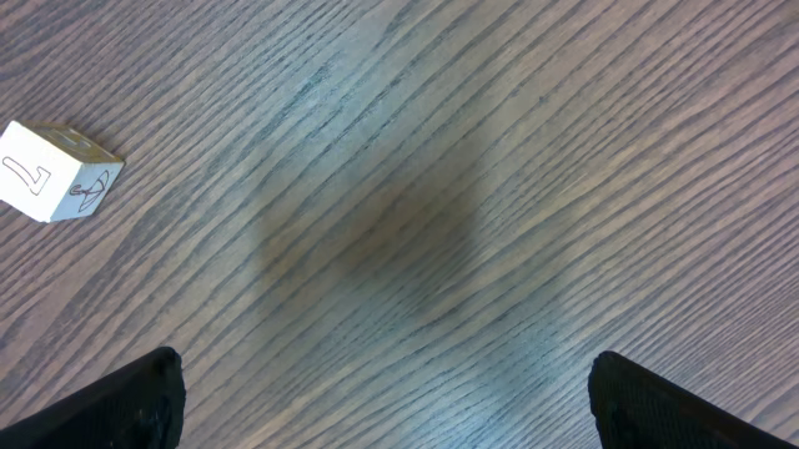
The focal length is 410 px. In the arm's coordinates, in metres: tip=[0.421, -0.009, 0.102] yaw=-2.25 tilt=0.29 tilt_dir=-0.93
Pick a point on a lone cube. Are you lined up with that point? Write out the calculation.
Lone cube: at (56, 171)
Going straight down, the gripper lands at: (380, 262)
Offset right in the image ≈ -0.130 m
Offset up in the image ≈ 0.044 m
Image right, in the arm's axes = (cos(yaw), sin(yaw)) = (cos(-2.25), sin(-2.25)) = (-0.628, -0.778)
Image up, in the arm's axes = (-sin(yaw), cos(yaw)) = (0.778, -0.628)
Move = offset right * image right + offset up * image up = -0.130 * (-0.628, -0.778) + 0.044 * (0.778, -0.628) = (0.116, 0.074) m
New position = tip + move = (0.421, -0.009) + (0.116, 0.074) = (0.537, 0.065) m
Distance to move = sqrt(0.116^2 + 0.074^2) = 0.138 m
Lined up (within 0.02 m)? 0.138 >= 0.02, so no
